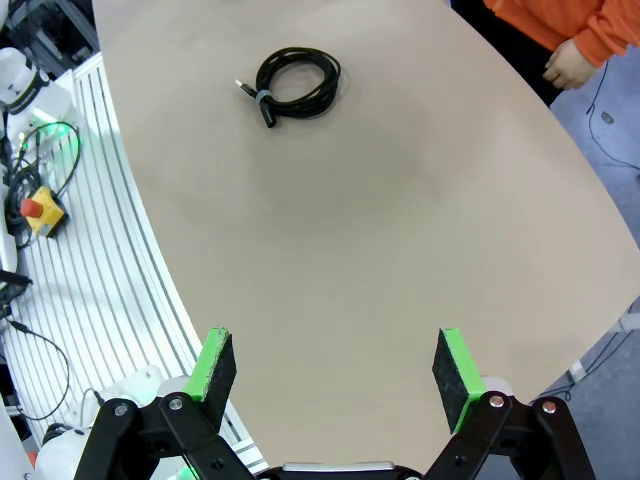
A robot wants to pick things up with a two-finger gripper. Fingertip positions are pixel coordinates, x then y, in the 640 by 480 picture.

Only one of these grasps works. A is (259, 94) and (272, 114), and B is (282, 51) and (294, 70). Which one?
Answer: B

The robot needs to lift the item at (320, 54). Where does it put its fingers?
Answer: [[253, 112], [278, 95]]

